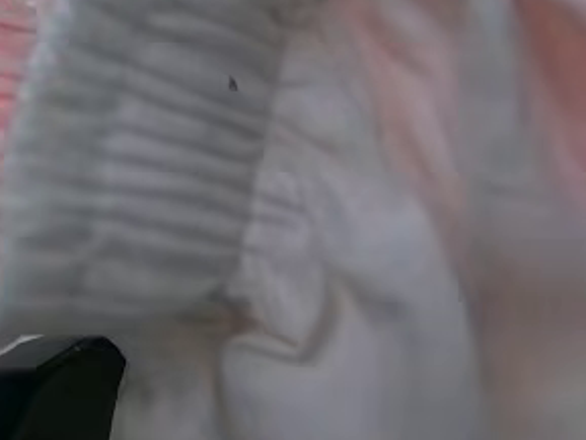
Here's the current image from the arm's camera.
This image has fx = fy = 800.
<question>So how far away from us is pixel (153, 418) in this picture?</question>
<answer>Approximately 89 mm</answer>
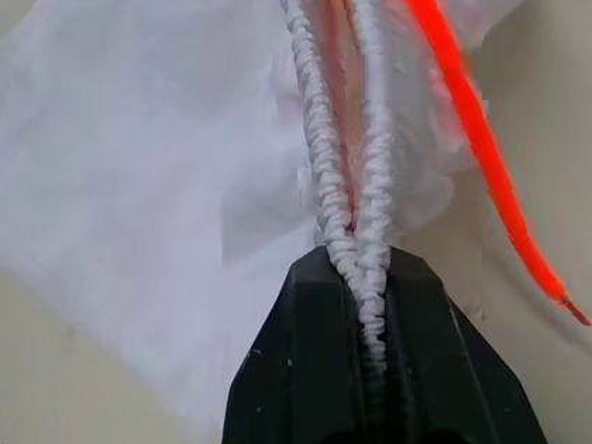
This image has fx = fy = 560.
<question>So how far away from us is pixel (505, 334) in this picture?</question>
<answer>Approximately 165 mm</answer>
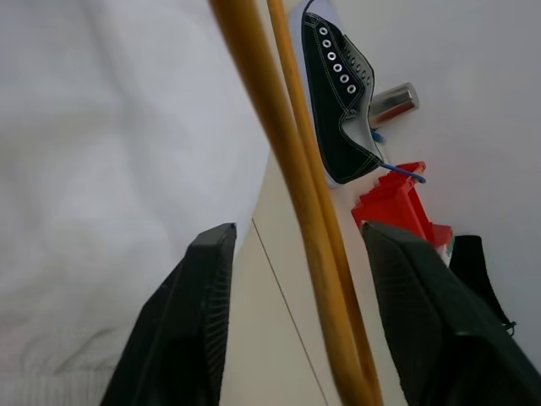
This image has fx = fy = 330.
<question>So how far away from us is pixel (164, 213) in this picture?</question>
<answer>Approximately 210 mm</answer>
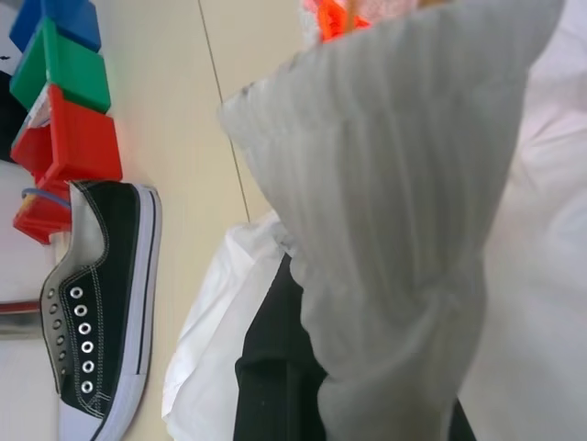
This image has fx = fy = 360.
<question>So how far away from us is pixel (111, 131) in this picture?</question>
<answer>Approximately 466 mm</answer>
